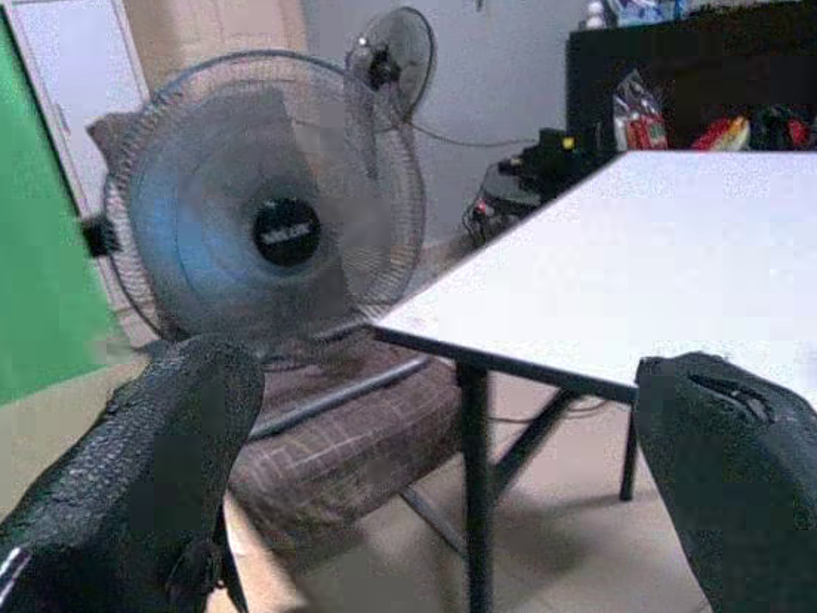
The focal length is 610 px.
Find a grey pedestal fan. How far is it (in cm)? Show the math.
Pixel: (267, 213)
Endpoints: (118, 161), (419, 250)
Span in the image = √((419 - 118)² + (250 - 161)²) = 314 px
Real span ≈ 42.1 cm
Distance from the camera = focal length · real span / span in the image = 610 · 42.1 / 314 = 81.8 cm
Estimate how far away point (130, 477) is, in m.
0.06
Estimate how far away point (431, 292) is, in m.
0.57
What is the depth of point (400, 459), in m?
0.88
